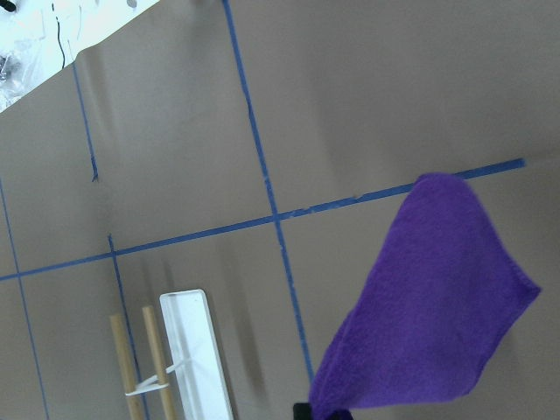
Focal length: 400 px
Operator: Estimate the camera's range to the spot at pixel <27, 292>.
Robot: The range from the camera to the spot at pixel <27, 292> is 102.6 cm.
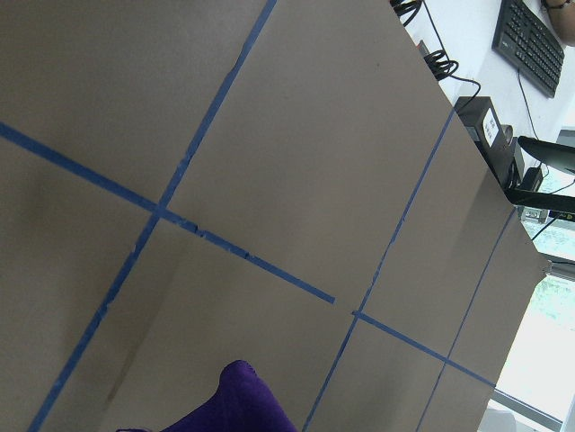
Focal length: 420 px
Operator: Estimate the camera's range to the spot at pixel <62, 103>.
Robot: The range from the camera to the spot at pixel <62, 103> is 34.2 cm.
